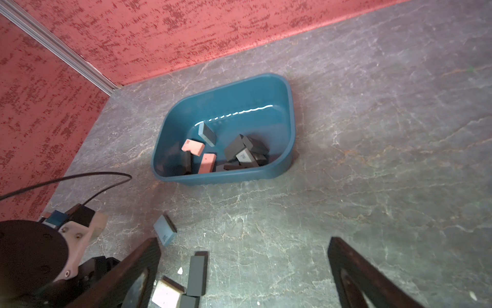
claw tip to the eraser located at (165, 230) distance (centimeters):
25.1
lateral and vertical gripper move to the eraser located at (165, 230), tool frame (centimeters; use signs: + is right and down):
-13.4, 15.6
